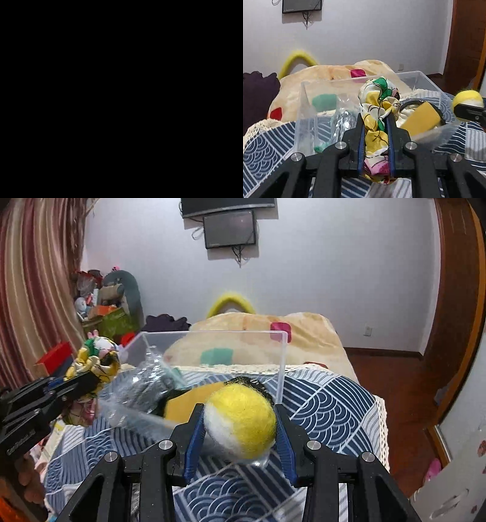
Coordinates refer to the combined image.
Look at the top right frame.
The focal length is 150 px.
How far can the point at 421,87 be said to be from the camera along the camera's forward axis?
302 mm

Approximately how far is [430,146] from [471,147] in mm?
103

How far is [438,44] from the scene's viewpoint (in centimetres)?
194.3

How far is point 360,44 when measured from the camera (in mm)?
1529

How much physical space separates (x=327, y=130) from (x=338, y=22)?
135.1cm

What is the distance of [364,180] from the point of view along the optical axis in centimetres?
19.3

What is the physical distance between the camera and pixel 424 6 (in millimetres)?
1537

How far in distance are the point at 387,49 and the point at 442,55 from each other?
1.071m

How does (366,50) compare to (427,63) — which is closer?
(366,50)

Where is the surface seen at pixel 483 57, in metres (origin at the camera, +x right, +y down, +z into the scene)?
(1.045, -0.333, 0.930)

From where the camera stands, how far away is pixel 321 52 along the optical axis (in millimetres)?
1423

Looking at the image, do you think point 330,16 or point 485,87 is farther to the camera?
point 330,16

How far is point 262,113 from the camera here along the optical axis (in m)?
0.533

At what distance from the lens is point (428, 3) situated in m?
1.523

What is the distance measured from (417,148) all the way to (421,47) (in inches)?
81.51

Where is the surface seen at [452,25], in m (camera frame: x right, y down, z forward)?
(1.339, -1.099, 1.730)

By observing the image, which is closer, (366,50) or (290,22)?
(290,22)
